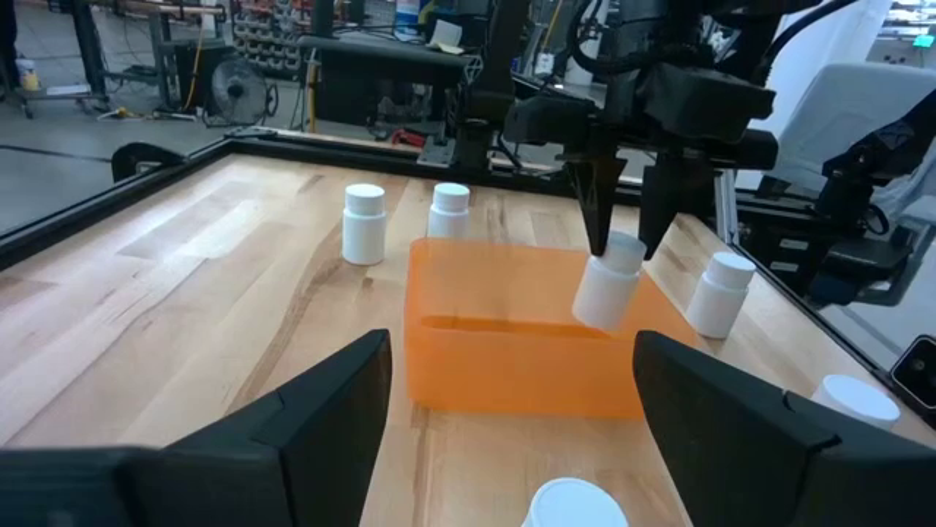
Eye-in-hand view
Could you work out how far sideways the hand needs to shift to line up with the bottle at <366, 214>?
Roughly 10.7 centimetres left.
Distance from the end of the fingers to the orange basket at <505, 357>, please.
Roughly 17.6 centimetres.
Suppose you drive the end effector forward by 50 centimetres. Would you still come up short of the bottle at <366, 214>? Return a boolean.
false
